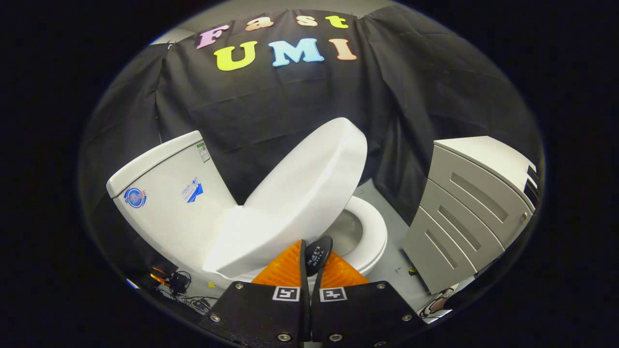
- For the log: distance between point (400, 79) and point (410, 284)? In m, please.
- 1.301 m
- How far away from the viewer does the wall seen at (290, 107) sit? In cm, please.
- 88.4 cm
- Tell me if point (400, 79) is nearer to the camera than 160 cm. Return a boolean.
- true
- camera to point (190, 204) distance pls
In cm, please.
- 28.2 cm
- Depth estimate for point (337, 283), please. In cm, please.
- 8.1 cm
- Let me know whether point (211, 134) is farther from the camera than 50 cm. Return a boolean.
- true
